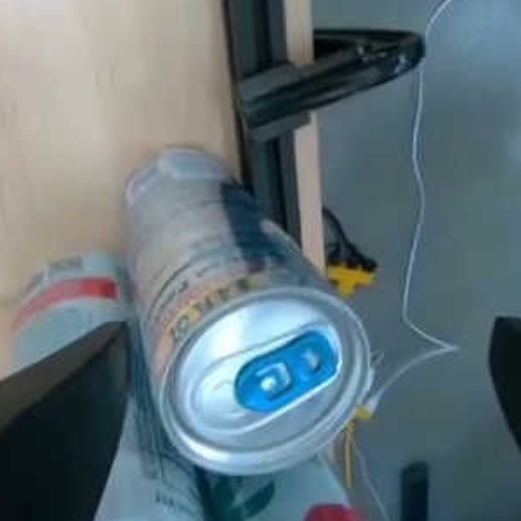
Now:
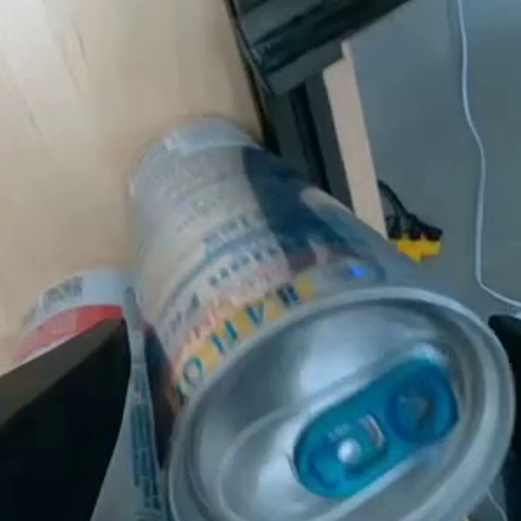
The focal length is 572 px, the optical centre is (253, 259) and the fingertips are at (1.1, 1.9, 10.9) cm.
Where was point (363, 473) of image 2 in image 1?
[277, 399]
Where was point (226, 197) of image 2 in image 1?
[207, 218]
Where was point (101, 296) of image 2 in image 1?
[98, 271]
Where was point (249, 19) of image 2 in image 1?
[244, 85]
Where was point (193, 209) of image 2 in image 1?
[184, 223]
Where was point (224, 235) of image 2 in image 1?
[206, 245]
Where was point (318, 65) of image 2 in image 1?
[291, 125]
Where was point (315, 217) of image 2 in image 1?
[267, 240]
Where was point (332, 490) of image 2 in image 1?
[257, 408]
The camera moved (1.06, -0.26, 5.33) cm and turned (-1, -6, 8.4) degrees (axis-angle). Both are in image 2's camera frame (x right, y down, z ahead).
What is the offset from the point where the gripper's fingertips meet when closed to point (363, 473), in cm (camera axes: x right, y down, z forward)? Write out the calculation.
Same point in image 1: (277, 399)
Lens distortion: small
With the camera's turn undone = (277, 399) rotated by (1, 6, -8.4) degrees = (357, 381)
Shift in y = 381 − 473 = -92 px
Pixels from centre = 381 − 259 = 122 px
Depth = (focal length × move down − pixels from centre × move ahead) / shift = (572 × (-0.26) − 122 × 5.33) / (-92) = (-148.72 − 650.26) / (-92) = -798.98 / (-92) = 8.7 cm
Right of the camera = (x − centre x) × depth / focal length = (363 − 253) × 8.7 / 572 = 1.7 cm
Down from the camera = (y − centre y) × depth / focal length = (473 − 259) × 8.7 / 572 = 3.3 cm
Offset = (right, down, depth) − fingertips = (1.7, 3.3, 8.7) − (1.1, 1.9, 10.9) = (0.6, 1.4, -2.2) cm
Would the fingertips close on that exact spot? maybe
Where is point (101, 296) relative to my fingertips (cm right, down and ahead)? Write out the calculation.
Same point in image 1: (98, 271)
Lens distortion: small
With the camera's turn undone = (98, 271) rotated by (1, 6, -8.4) degrees = (163, 279)
Shift in x = 163 − 101 = 62 px
Pixels from centre = 163 − 253 = -90 px
Depth = (focal length × move right − pixels from centre × move ahead) / shift = (572 × 1.06 − (-90) × 5.33) / 62 = (606.32 − (-479.7)) / 62 = 1086.02 / 62 = 17.5 cm
Right of the camera = (x − centre x) × depth / focal length = (101 − 253) × 17.5 / 572 = -4.7 cm
Down from the camera = (y − centre y) × depth / focal length = (296 − 259) × 17.5 / 572 = 1.1 cm
Offset = (right, down, depth) − fingertips = (-4.7, 1.1, 17.5) − (1.1, 1.9, 10.9) = (-5.8, -0.8, 6.6) cm
Would the fingertips close on that exact spot? no
